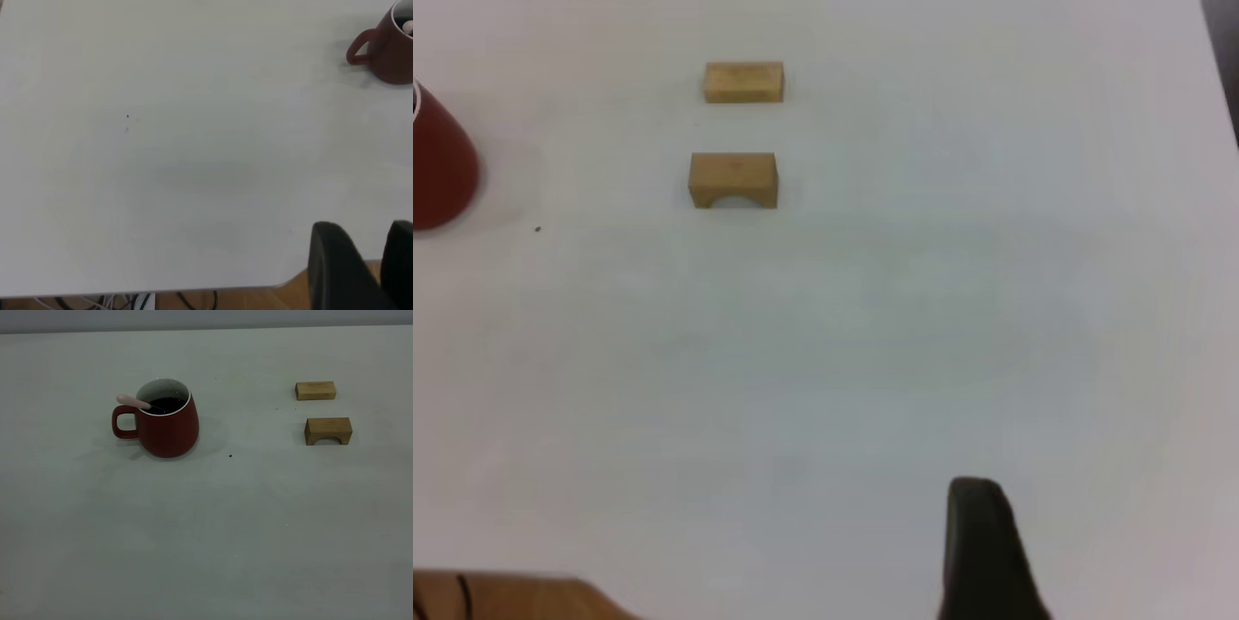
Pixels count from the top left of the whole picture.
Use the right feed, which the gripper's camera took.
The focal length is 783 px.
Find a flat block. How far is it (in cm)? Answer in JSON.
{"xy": [742, 81], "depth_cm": 61.6}
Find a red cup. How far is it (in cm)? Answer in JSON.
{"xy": [437, 161], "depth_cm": 54.2}
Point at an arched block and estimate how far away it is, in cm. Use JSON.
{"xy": [735, 178], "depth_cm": 55.4}
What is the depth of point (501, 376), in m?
0.52
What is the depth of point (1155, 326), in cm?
52.1
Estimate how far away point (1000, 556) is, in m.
0.10
